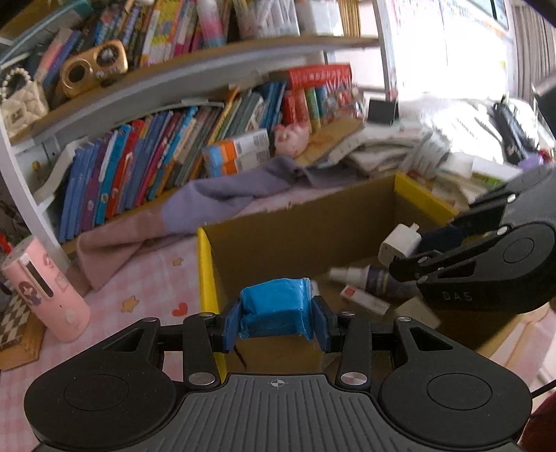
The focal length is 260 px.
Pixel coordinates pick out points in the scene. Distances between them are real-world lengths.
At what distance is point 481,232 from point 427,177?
369 mm

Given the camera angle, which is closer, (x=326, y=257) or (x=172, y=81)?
(x=326, y=257)

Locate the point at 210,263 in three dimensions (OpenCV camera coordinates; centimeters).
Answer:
(-6.6, 2.2, 24.3)

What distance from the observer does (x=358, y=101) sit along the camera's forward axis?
621 millimetres

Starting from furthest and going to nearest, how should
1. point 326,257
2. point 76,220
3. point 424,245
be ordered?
point 76,220
point 326,257
point 424,245

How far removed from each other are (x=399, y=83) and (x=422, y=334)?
1296 mm

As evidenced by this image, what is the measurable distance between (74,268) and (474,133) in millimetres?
1587

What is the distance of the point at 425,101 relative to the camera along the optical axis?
944 mm

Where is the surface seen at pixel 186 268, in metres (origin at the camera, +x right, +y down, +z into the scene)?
(-0.152, 0.045, 0.402)

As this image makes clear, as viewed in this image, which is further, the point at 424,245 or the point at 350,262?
the point at 350,262

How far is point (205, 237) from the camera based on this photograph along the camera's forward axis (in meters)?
0.253

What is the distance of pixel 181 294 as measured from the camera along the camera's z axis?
0.355 metres

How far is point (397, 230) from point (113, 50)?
0.557 m

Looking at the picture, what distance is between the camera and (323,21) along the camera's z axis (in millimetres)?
432

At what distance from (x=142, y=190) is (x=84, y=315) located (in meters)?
0.322

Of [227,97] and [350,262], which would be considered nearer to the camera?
[350,262]

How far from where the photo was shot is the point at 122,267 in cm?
43.2

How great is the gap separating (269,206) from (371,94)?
50.4 centimetres

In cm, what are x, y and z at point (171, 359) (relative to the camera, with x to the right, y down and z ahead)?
(-12.9, 14.3, 26.8)

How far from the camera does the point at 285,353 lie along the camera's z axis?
25.7 cm

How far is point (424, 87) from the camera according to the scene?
1.038 m

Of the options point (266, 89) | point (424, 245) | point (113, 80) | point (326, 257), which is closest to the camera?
point (424, 245)

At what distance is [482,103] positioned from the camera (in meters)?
1.073
